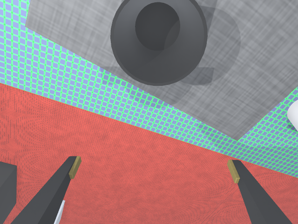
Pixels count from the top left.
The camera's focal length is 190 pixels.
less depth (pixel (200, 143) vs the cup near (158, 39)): cup near (158, 39)
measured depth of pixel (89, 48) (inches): 10.0
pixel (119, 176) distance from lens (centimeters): 148.9
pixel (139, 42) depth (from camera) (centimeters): 24.1
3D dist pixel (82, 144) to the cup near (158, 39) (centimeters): 121.9
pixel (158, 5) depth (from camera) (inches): 8.7
